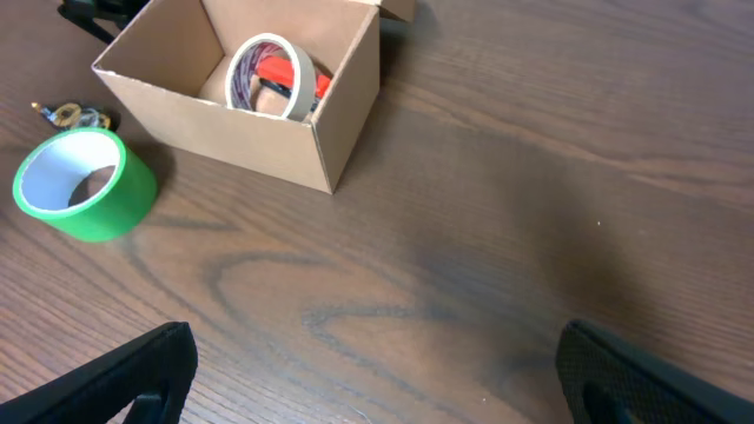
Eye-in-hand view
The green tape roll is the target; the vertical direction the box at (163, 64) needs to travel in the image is down.
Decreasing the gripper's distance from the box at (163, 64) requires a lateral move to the left.
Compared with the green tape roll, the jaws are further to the right in the image.
